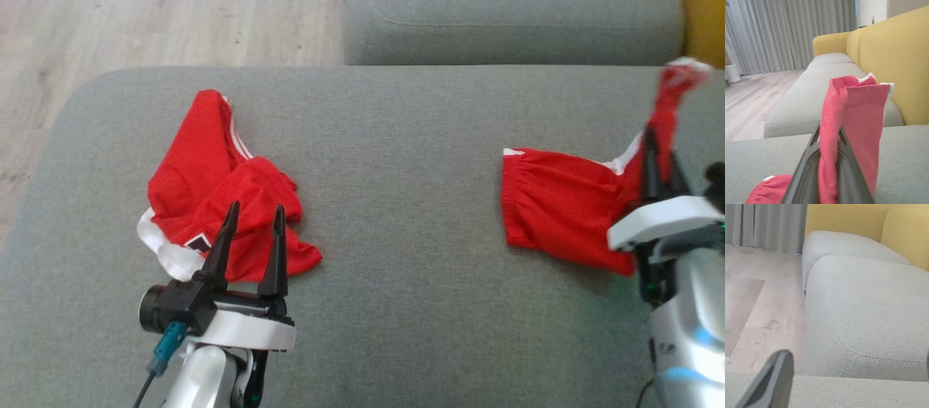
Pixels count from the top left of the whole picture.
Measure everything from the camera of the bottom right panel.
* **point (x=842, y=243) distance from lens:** 2.06 meters.
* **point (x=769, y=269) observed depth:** 2.67 meters.
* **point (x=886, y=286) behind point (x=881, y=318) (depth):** 0.27 meters.
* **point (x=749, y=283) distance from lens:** 2.24 meters.
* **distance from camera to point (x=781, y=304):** 1.89 meters.
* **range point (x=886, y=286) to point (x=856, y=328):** 0.35 meters.
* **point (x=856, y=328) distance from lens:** 0.69 meters.
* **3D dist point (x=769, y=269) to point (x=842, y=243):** 0.82 meters.
